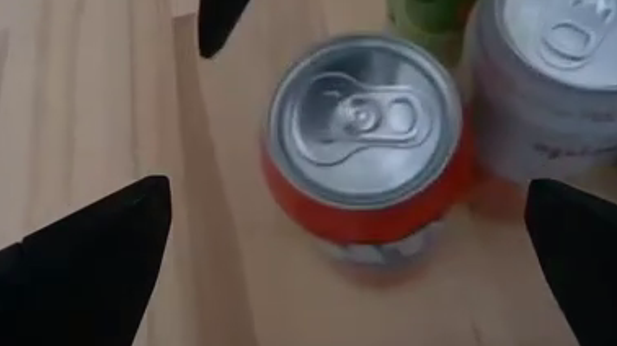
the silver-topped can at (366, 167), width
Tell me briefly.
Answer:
Something like 63 mm.
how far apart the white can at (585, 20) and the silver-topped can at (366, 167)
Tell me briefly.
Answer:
Approximately 76 mm.
